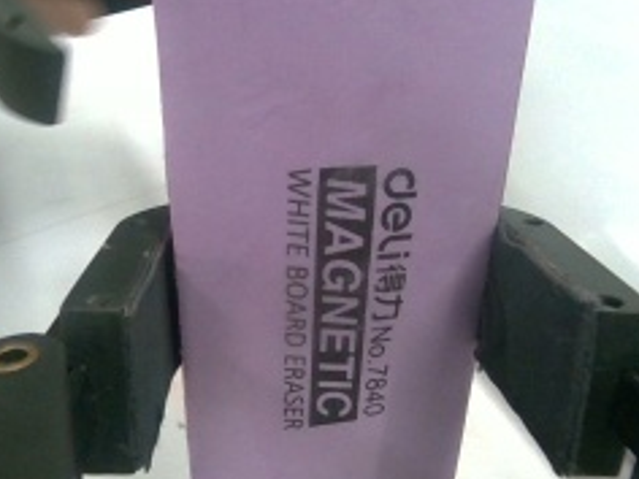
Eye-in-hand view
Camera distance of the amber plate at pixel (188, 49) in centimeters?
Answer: I can't tell, because I don't see any amber plate.
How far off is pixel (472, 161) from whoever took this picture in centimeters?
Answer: Depth: 8.2 cm.
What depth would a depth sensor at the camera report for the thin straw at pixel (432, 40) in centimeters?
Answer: There isn't a thin straw in this view.
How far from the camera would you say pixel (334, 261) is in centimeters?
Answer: I'd estimate 8.5 cm.
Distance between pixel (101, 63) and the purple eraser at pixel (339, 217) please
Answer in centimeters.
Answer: approx 41.8 cm
